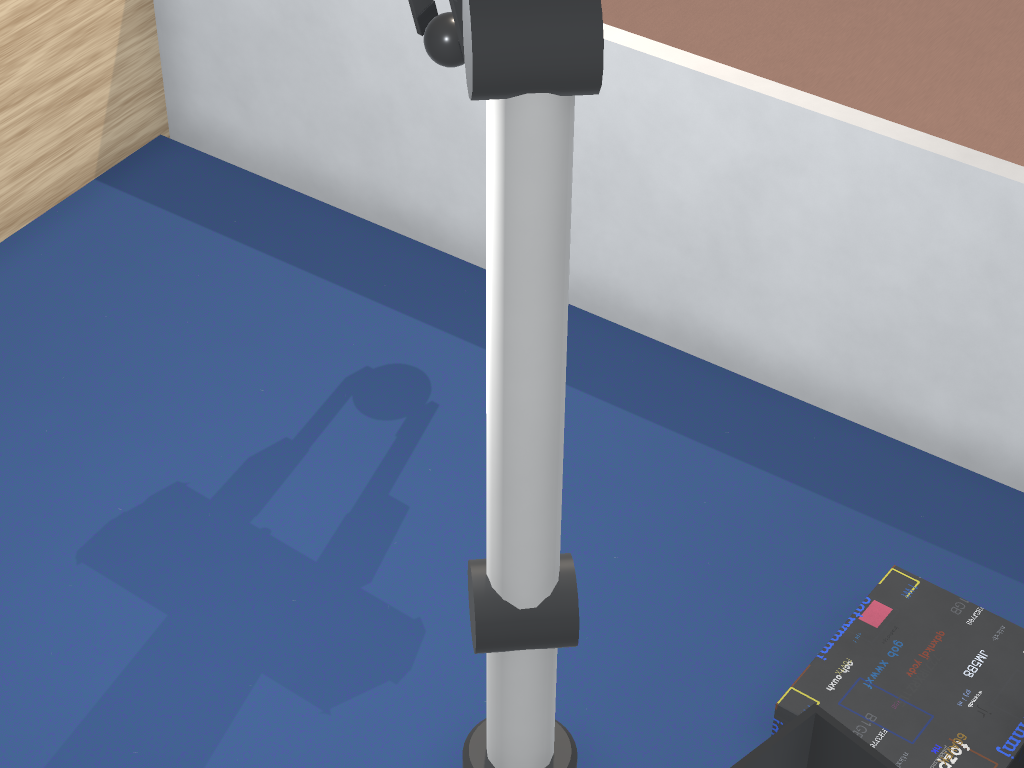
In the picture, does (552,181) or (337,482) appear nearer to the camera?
(552,181)

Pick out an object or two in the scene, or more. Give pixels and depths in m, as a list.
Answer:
- ball [443,41]: 1.534 m

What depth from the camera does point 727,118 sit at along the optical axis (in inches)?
59.84

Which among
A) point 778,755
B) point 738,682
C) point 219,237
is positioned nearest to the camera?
point 778,755

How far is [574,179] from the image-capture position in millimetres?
1647

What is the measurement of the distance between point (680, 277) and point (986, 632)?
1.393 ft

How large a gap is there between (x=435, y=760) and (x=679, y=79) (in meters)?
0.555

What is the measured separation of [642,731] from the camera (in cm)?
134.3

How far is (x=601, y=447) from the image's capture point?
1562 mm

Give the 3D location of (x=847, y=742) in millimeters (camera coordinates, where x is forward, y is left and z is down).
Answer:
(1189, -201, 214)

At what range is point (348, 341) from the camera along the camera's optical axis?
5.445 feet

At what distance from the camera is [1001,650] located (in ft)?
4.409

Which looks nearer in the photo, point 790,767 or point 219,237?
point 790,767

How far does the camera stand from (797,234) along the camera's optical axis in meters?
1.543

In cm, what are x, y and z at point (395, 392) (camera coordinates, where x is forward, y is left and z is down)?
(161.0, 9.4, 0.7)

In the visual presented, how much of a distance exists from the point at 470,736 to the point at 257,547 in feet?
0.866

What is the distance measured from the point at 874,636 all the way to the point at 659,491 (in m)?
0.235

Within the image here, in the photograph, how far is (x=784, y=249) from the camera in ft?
5.114
